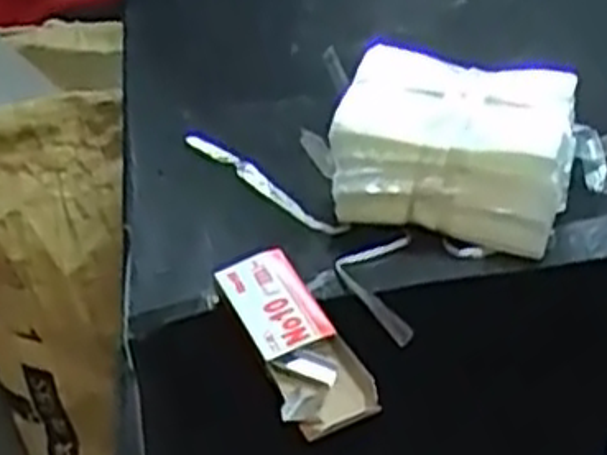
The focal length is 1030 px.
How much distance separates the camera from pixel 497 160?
1.310 ft

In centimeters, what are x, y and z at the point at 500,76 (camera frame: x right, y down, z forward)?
(8.4, -6.5, 43.6)

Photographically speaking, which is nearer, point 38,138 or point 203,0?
point 203,0

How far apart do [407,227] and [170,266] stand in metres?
0.101

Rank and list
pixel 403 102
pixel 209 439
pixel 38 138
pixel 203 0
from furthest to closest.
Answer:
pixel 38 138
pixel 203 0
pixel 403 102
pixel 209 439

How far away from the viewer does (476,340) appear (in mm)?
378

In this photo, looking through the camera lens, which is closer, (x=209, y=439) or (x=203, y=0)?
(x=209, y=439)

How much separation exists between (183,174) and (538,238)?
0.168 meters

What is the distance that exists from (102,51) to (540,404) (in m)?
0.736

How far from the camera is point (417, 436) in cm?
36.5

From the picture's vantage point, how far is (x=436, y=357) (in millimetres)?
373

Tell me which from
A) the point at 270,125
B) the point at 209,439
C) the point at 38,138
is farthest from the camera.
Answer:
the point at 38,138

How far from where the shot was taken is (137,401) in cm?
38.0

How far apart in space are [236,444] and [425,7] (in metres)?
0.315

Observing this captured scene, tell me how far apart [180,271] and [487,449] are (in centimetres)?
14.5

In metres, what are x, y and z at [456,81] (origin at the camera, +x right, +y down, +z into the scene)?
(0.064, -0.062, 0.432)

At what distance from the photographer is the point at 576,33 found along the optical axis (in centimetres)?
53.9

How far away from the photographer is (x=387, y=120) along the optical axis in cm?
43.0

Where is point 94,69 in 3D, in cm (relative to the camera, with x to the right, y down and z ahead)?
(-20.5, -15.6, 104.2)

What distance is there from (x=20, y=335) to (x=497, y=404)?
67.9 centimetres

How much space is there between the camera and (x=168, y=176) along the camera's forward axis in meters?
0.484

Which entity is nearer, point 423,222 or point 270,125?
point 423,222

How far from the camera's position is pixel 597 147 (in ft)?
1.444
